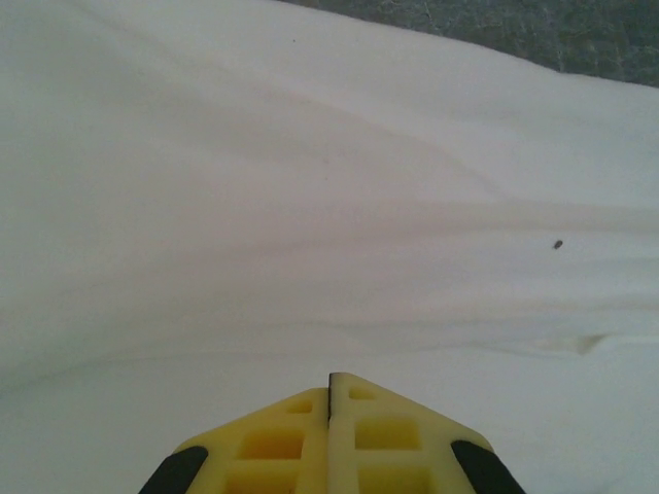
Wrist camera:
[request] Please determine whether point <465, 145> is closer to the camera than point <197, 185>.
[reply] No.
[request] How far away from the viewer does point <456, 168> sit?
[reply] Its depth is about 17.1 cm.
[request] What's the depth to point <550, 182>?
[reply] 18.3 cm from the camera.
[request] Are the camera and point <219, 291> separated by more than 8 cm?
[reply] Yes.
